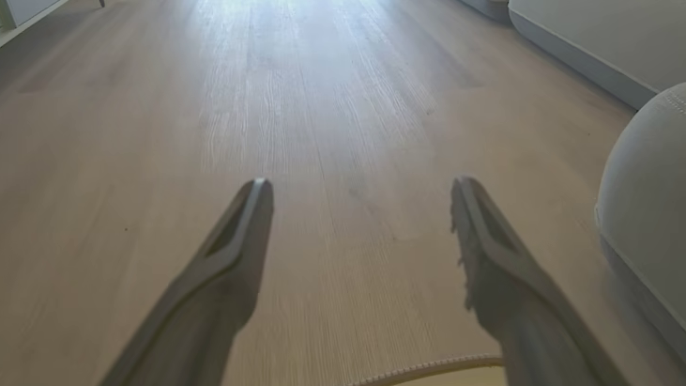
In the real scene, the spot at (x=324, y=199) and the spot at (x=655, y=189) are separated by 58.7 cm, point to point.
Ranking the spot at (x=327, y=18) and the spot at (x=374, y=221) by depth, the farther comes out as the spot at (x=327, y=18).
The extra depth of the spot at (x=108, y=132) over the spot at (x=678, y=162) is 72.8 cm.
